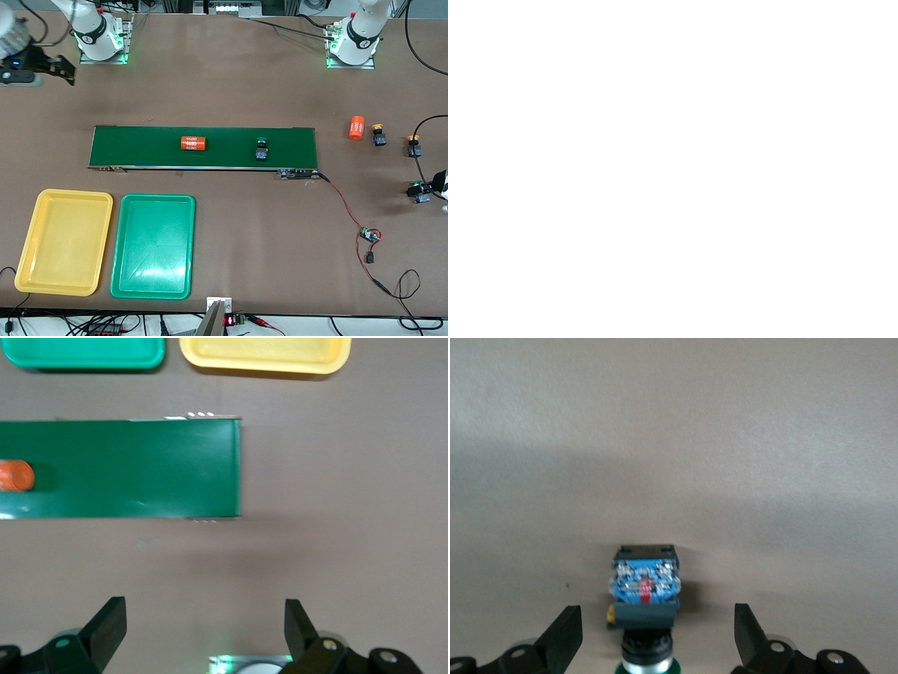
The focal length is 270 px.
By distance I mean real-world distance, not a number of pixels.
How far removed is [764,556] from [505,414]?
6.77 inches

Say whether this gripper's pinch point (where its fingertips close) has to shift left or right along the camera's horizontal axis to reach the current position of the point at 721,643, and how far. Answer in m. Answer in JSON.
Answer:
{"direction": "right", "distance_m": 0.040}

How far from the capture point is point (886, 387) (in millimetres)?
159

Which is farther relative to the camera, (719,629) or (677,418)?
(719,629)

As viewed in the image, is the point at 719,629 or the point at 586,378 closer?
the point at 586,378

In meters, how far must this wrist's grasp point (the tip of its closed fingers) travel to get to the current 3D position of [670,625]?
0.021

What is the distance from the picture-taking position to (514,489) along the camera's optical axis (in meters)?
0.153

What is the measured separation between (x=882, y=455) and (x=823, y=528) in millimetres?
57

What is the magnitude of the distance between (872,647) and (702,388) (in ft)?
0.671

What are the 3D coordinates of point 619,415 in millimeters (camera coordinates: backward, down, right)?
(-151, -52, -32)

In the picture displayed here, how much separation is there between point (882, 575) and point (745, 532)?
9.9 centimetres

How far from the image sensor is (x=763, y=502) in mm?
165

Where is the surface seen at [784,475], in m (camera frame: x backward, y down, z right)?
(-0.163, -0.020, 0.065)

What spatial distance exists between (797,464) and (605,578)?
135 mm

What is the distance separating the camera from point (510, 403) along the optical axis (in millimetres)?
146

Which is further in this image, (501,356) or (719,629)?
(719,629)

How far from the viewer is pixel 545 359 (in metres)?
0.144

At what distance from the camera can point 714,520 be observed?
0.164m

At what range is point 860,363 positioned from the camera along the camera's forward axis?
15.6 cm

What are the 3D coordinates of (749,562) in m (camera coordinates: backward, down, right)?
(-0.170, 0.033, 0.046)

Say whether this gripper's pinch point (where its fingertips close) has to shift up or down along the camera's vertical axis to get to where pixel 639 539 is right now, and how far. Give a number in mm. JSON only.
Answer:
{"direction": "up", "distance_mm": 44}

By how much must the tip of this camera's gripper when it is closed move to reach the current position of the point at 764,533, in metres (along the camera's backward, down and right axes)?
(-0.003, -0.047, 0.065)

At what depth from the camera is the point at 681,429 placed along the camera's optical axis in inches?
6.09

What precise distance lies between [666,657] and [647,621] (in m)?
0.027

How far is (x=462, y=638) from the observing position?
0.538 ft
